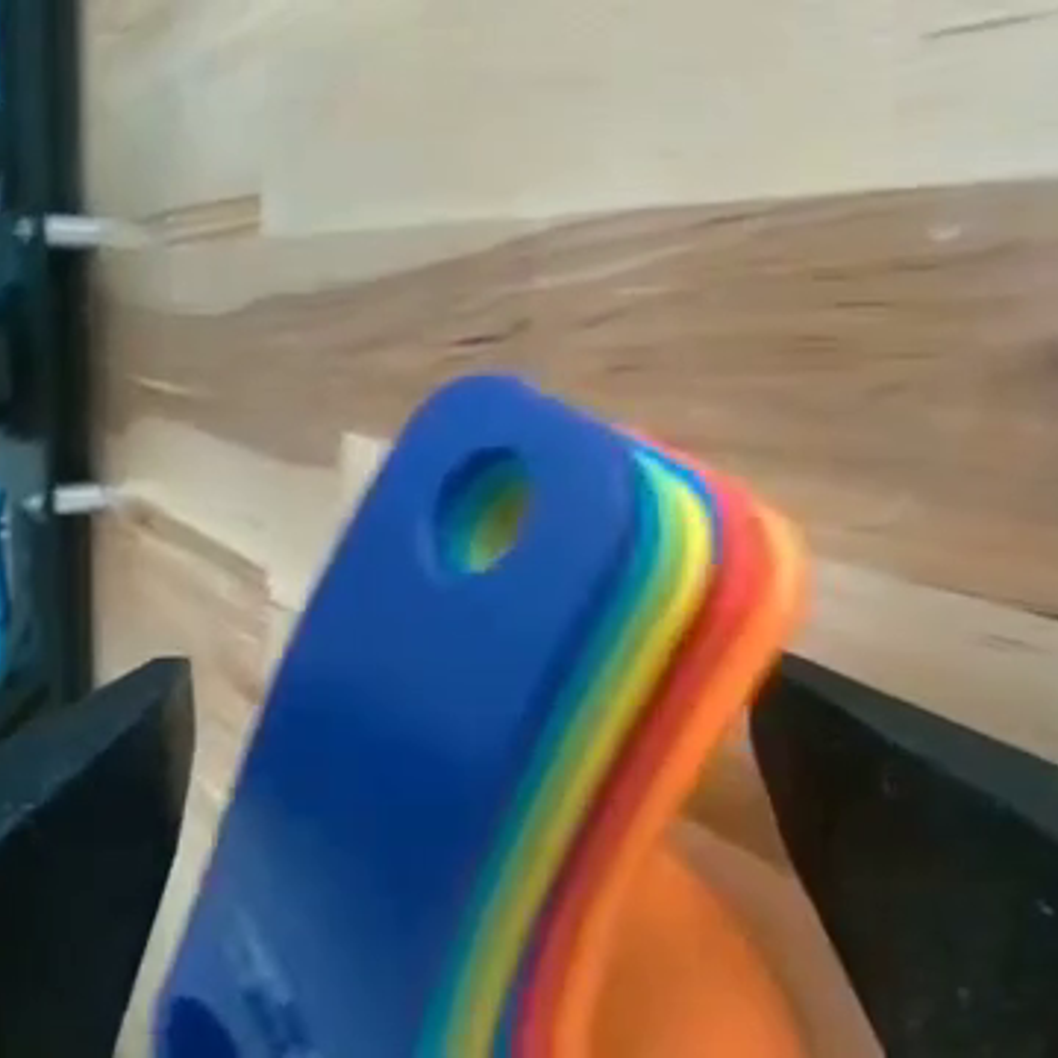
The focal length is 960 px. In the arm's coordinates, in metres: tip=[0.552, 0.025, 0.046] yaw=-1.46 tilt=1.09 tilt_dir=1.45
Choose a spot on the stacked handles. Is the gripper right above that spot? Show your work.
Stacked handles: at (524, 677)
Where the gripper would land: (485, 695)
Error right in the image ≈ 0.027 m
Error up in the image ≈ 0.012 m
Image right, in the arm's axes = (cos(yaw), sin(yaw)) = (cos(-1.46), sin(-1.46)) = (0.111, -0.994)
Image up, in the arm's axes = (-sin(yaw), cos(yaw)) = (0.994, 0.111)
Move = error right × image right + error up × image up = 0.027 × (0.111, -0.994) + 0.012 × (0.994, 0.111) = (0.015, -0.026) m
Target = tip + move = (0.552, 0.025) + (0.015, -0.026) = (0.567, -0.001) m
Length of the move = √(0.015² + (-0.026)²) = 0.030 m
Lined up (within 0.02 m)? 0.030 ≥ 0.02, so no
